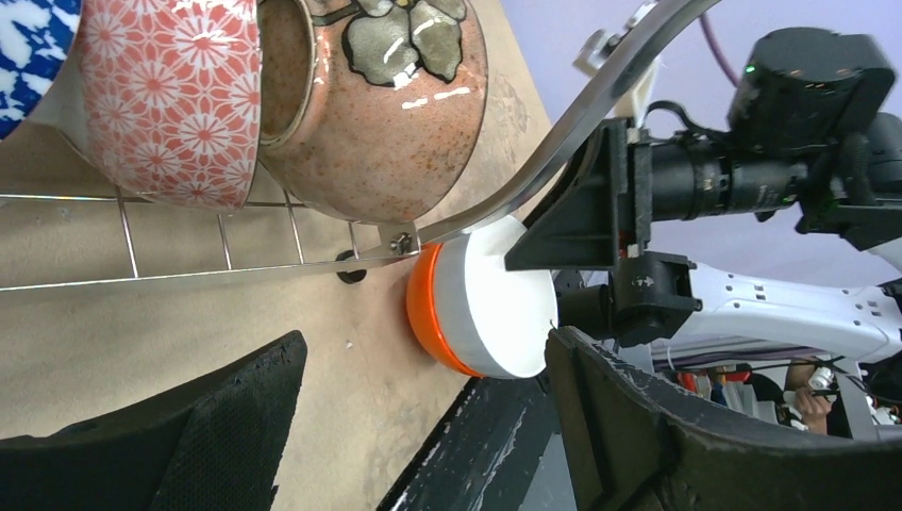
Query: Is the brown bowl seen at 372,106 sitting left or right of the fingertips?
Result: left
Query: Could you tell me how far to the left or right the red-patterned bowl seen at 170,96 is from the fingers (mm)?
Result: 74 mm left
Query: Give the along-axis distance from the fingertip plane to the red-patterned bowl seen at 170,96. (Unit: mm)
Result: 39 mm
